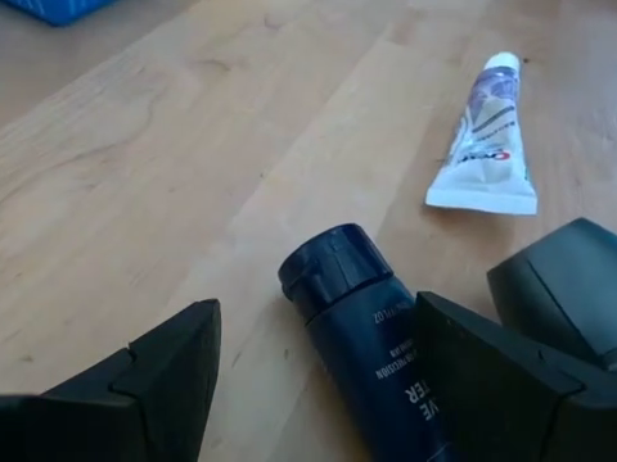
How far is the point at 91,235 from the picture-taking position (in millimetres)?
125

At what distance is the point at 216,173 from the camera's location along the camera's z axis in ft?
0.49

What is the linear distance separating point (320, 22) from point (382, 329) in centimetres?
18.0

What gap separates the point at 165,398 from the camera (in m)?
0.07

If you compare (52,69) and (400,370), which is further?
(52,69)

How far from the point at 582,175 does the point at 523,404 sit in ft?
0.52

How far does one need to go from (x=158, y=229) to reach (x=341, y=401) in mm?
76

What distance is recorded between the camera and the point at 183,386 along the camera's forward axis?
7.5cm

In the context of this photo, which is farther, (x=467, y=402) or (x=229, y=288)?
(x=229, y=288)

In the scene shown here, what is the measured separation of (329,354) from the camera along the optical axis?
10.6cm

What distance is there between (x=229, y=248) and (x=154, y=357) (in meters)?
0.07

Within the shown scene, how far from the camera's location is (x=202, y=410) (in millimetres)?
87

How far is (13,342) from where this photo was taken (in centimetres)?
10.3

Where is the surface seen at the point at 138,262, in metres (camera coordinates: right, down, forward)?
(-0.052, 0.010, 0.123)

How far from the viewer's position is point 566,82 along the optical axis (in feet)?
0.77

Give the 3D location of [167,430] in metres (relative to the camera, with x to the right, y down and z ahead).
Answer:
(-0.024, 0.034, 0.068)

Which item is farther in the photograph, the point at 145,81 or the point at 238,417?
the point at 145,81

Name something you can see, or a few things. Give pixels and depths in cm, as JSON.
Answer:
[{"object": "dark blue bottle", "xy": [369, 340], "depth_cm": 10.3}]
